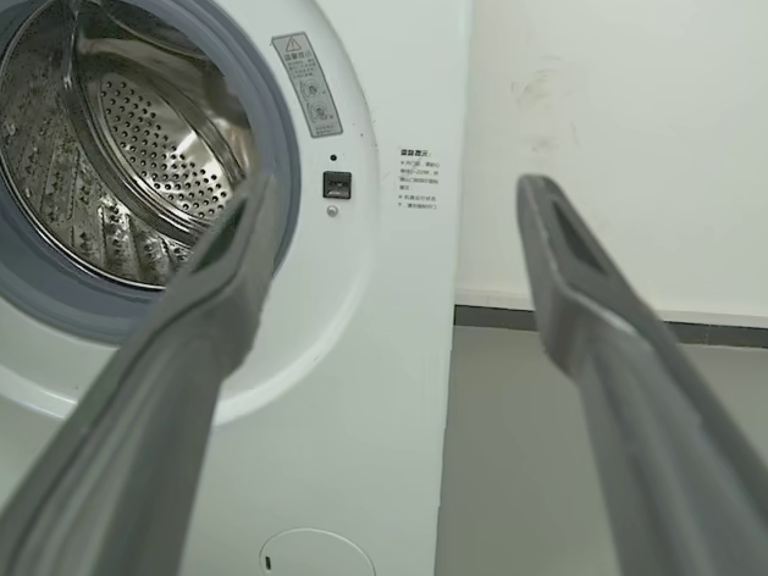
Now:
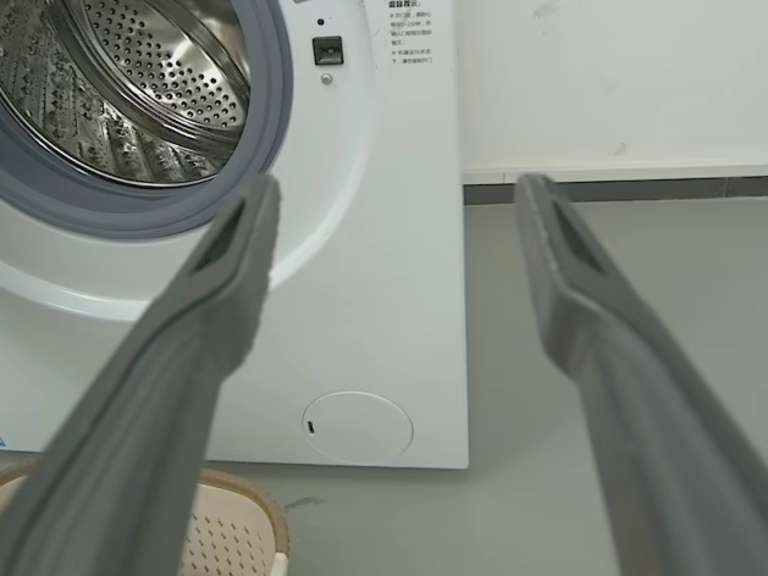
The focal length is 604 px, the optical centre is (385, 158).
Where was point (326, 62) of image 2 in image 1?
[334, 195]
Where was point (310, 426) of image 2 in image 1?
[268, 562]
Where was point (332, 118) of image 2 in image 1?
[333, 248]
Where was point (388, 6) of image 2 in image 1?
[400, 154]
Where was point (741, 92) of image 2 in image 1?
[727, 241]
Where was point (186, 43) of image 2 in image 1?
[192, 137]
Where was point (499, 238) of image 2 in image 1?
[483, 363]
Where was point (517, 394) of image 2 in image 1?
[485, 541]
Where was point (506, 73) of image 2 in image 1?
[500, 198]
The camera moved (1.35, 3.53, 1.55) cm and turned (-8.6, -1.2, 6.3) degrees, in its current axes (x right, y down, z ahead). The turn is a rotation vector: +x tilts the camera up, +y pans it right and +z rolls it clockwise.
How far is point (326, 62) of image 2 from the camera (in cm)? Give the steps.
Match in image 1: (334, 195)
Lens distortion: small
With the camera's turn undone = (334, 195) rotated by (8.6, 1.2, -6.3) degrees = (346, 109)
Parallax in y = 109 − 62 = 47 px
Pixels from centre = 109 − 158 = -49 px
Depth = (focal length × move down − pixels from centre × move ahead) / parallax = (604 × 3.53 − (-49) × 1.55) / 47 = (2132.12 − (-75.95)) / 47 = 2208.07 / 47 = 47.0 cm
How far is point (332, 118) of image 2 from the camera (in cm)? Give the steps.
Match in image 1: (333, 248)
Lens distortion: small
With the camera's turn undone = (333, 248) rotated by (8.6, 1.2, -6.3) degrees = (351, 161)
Parallax in y = 161 − 118 = 43 px
Pixels from centre = 161 − 158 = 3 px
Depth = (focal length × move down − pixels from centre × move ahead) / parallax = (604 × 3.53 − 3 × 1.55) / 43 = (2132.12 − 4.65) / 43 = 2127.47 / 43 = 49.5 cm
